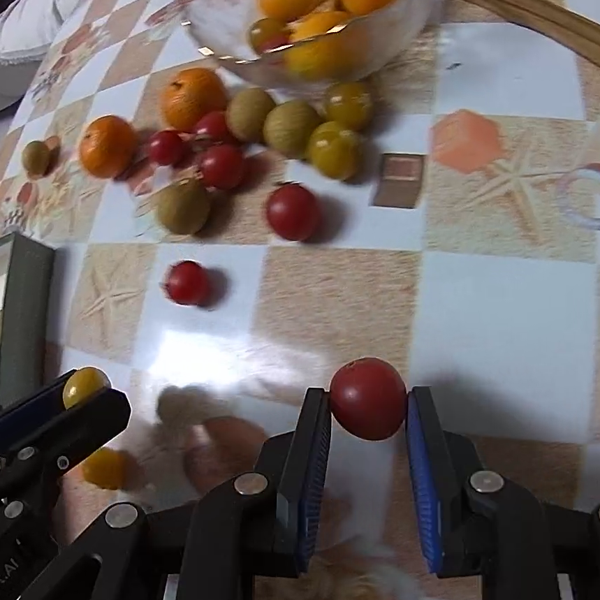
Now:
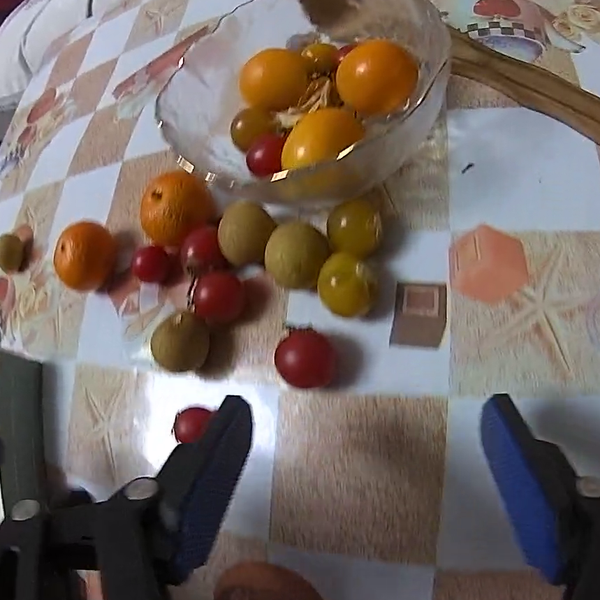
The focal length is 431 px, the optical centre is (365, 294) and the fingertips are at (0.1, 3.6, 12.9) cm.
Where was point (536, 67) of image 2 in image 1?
out of view
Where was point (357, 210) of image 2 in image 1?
[348, 89]
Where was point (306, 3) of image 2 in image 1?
out of view
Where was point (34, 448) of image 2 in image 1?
[36, 325]
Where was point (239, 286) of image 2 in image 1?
[242, 159]
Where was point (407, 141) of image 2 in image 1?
[395, 33]
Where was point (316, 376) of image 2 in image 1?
[300, 226]
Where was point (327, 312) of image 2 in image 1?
[316, 176]
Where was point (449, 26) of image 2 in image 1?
out of view
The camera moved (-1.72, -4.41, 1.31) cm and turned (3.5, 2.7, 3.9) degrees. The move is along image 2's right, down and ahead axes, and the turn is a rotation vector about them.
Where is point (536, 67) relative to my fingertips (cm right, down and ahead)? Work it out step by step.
Same point in image 1: out of view, so can't triangulate
Depth ≈ 17.0 cm
Right of the camera ≈ 8.0 cm
Down from the camera ≈ -10.6 cm
Offset = (right, down, depth) - fingertips = (8.0, -10.6, 17.0) - (0.1, 3.6, 12.9) = (7.9, -14.2, 4.1) cm
Between the fingers? no
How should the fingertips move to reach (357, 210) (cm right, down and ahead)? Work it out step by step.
Same point in image 1: (348, 89)
Lens distortion: too large to triangulate
Depth ≈ 15.7 cm
Right of the camera = (x - centre x) · depth / focal length = (357 - 365) · 15.7 / 431 = -0.3 cm
Down from the camera = (y - centre y) · depth / focal length = (210 - 294) · 15.7 / 431 = -3.1 cm
Offset = (right, down, depth) - fingertips = (-0.3, -3.1, 15.7) - (0.1, 3.6, 12.9) = (-0.4, -6.7, 2.8) cm
Between the fingers? no
